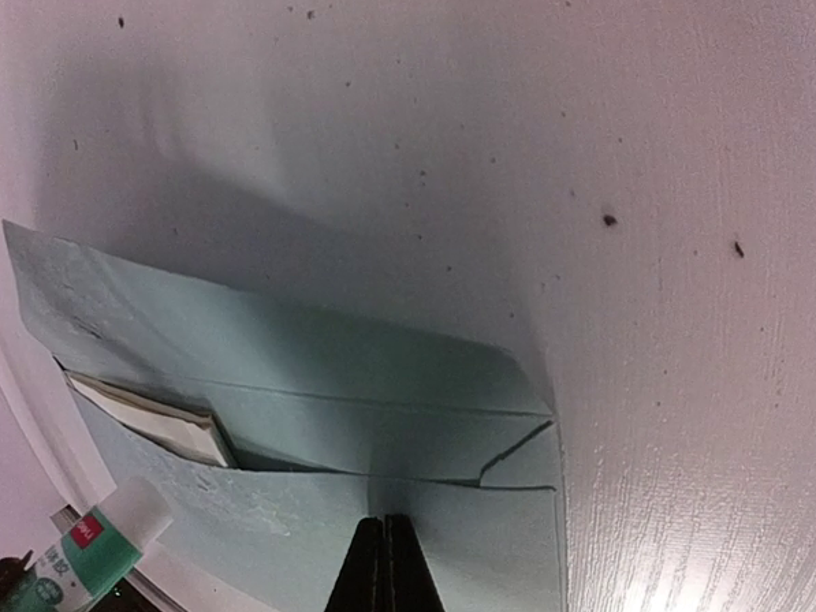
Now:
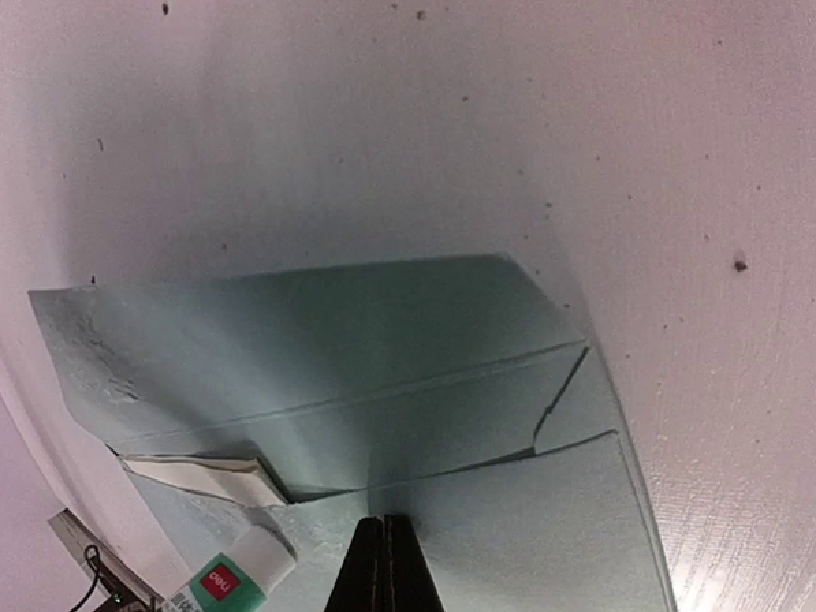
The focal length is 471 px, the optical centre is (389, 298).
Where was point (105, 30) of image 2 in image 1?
[76, 35]
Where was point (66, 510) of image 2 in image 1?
[68, 506]
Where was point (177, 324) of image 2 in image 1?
[143, 303]
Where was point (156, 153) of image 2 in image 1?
[120, 145]
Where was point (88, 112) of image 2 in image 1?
[64, 111]
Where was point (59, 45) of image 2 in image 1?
[39, 50]
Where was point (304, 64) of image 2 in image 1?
[230, 57]
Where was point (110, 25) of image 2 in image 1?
[79, 30]
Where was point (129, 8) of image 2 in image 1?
[94, 15]
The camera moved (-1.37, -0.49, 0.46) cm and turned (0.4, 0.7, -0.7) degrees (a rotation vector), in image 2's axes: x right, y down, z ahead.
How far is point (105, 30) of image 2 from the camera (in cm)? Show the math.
In image 1: (76, 35)
Lens distortion: too large to triangulate
Depth by eye ≈ 8.2 cm
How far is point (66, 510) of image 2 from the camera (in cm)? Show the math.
In image 1: (68, 506)
Lens distortion: too large to triangulate
Depth by eye ≈ 50.0 cm
